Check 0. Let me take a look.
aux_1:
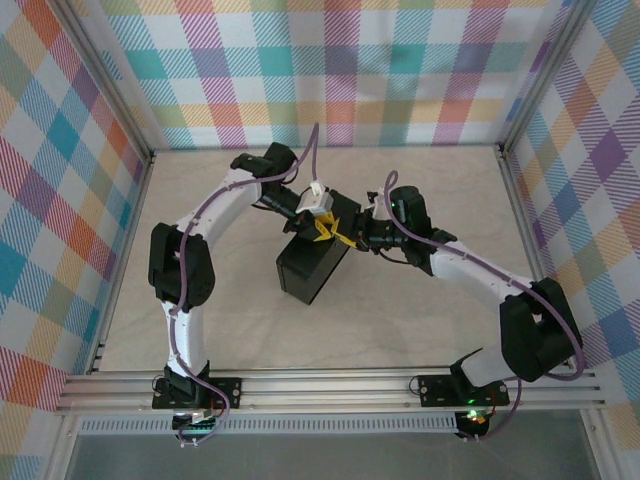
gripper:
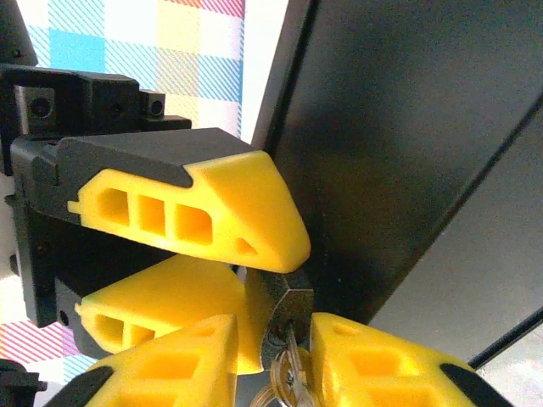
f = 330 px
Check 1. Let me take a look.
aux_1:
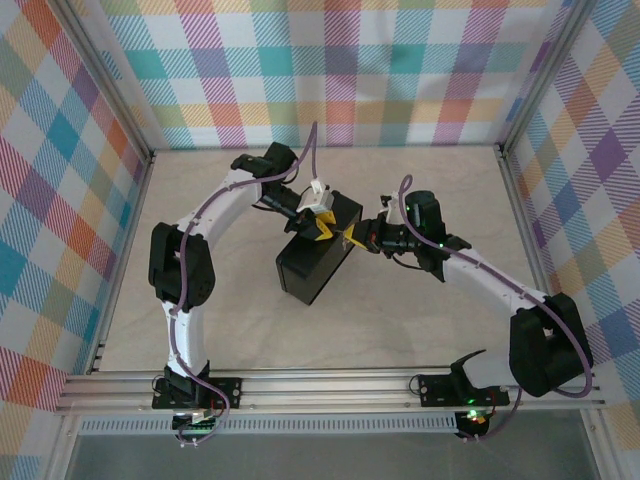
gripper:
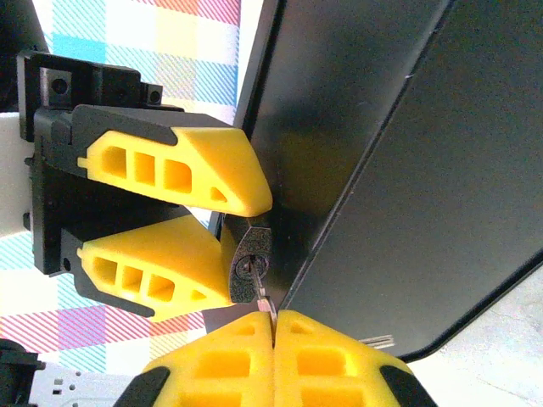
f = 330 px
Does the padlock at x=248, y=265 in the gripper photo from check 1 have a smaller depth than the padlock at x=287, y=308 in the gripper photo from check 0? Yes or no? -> no
